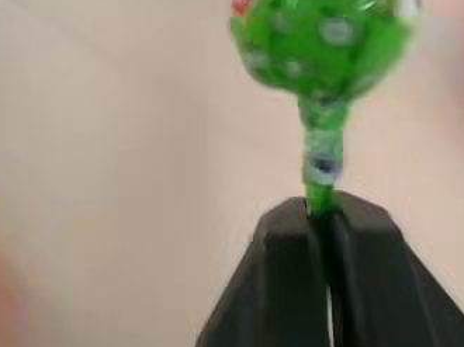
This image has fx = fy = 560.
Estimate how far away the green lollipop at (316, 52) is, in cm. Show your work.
Real span ≈ 2.5 cm
Edges: (233, 9), (376, 84)
Apparent span = √((376 − 233)² + (84 − 9)²) = 161 px
Depth = focal length × real span / apparent span = 560 × 2.5 / 161 = 8.7 cm
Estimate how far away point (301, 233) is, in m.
0.08
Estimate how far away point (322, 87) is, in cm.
8.3
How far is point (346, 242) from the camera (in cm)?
7.5
